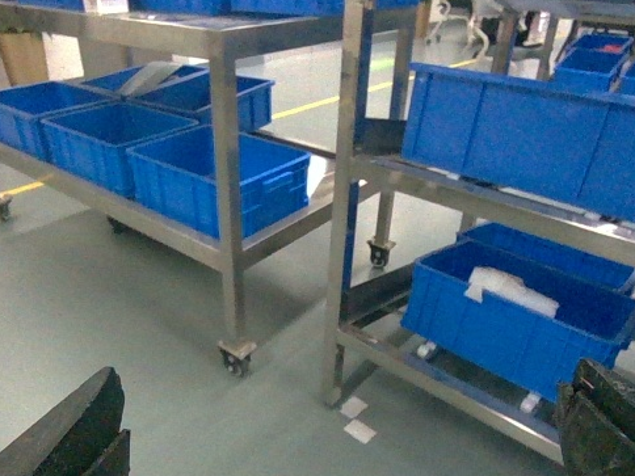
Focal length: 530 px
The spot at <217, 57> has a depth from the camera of 106.6 centimeters.
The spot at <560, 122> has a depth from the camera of 86.5 centimeters.
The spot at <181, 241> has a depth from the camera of 139.8 centimeters.
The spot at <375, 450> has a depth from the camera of 126.4 centimeters.
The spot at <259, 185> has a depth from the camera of 132.2 centimeters.
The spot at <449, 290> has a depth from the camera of 116.0 centimeters.
